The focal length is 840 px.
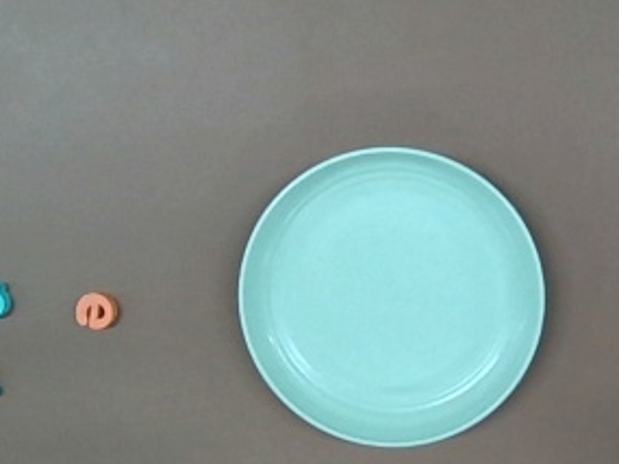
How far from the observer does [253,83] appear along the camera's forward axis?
1.868 ft

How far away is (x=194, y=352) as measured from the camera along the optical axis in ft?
1.967

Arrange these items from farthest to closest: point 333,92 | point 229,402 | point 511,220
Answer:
point 229,402 → point 333,92 → point 511,220

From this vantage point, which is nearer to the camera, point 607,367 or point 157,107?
point 607,367

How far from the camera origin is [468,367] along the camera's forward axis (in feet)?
1.828

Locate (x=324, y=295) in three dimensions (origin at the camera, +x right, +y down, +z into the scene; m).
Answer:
(0.012, 0.043, 0.571)

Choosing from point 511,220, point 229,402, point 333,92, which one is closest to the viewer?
point 511,220

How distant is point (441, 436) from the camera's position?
551mm

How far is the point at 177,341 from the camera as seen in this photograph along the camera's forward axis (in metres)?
0.601

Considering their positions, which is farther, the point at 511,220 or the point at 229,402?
the point at 229,402

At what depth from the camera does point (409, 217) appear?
0.555 meters

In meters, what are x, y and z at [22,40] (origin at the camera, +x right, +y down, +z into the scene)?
(-0.186, -0.127, 0.595)

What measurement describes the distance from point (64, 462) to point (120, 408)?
6.0 cm

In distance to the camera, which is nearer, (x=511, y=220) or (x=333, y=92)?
(x=511, y=220)

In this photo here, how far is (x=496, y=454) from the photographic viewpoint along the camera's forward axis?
567mm

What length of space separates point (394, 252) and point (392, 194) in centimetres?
3.9

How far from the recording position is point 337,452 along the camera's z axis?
0.589 m

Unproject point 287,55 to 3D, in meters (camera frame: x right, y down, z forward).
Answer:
(-0.012, -0.115, 0.563)

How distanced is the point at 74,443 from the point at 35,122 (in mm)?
226

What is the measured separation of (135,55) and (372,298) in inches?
8.82

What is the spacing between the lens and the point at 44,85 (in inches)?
23.47

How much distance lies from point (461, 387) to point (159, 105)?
27.6 cm

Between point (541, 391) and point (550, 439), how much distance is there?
0.115 feet
